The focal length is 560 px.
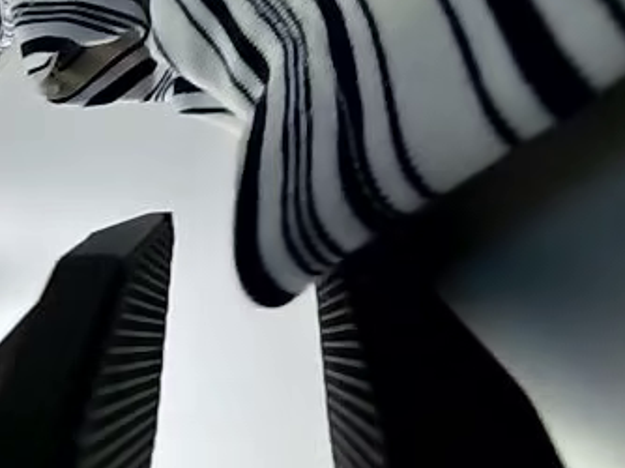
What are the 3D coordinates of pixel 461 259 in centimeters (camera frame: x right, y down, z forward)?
(2.1, 0.3, 8.4)

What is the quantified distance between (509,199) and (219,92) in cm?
4.8

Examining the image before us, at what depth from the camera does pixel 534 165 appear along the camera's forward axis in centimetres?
7.6

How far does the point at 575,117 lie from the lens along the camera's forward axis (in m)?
0.071

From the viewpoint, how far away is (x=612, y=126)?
69 millimetres

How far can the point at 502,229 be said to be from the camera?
0.263 ft

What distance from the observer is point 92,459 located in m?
0.060

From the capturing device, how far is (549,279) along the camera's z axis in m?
0.078

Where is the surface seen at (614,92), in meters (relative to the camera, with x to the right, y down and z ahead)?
(0.035, -0.016, 0.068)

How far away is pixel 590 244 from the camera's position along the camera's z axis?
0.241 ft

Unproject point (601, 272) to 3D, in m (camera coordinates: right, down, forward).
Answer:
(0.035, 0.004, 0.073)

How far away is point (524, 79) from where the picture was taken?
0.073 meters

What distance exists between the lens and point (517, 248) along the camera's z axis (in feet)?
0.261
